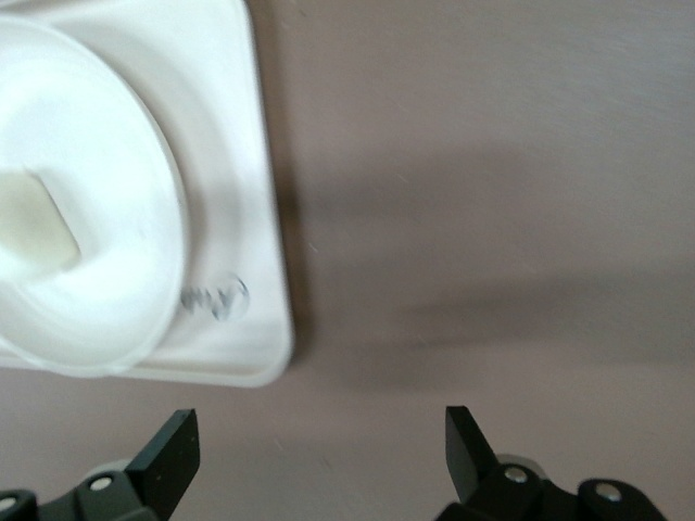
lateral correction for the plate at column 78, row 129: Left.
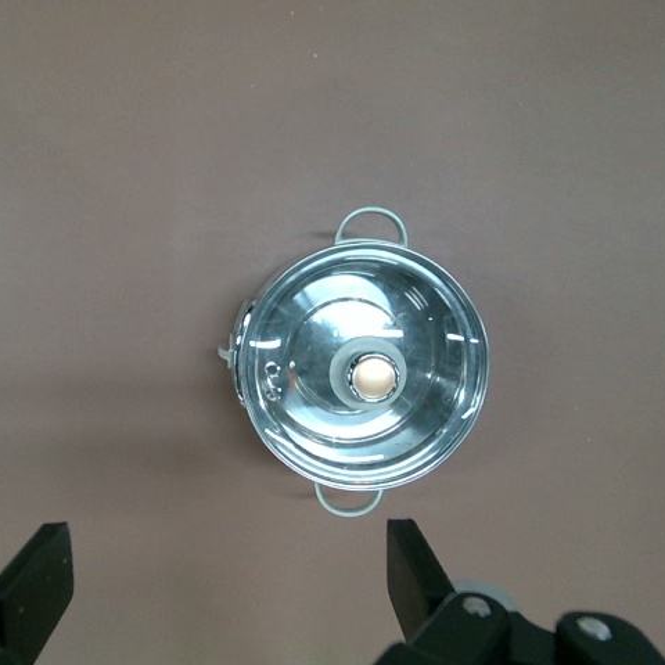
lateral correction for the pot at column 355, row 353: Right.
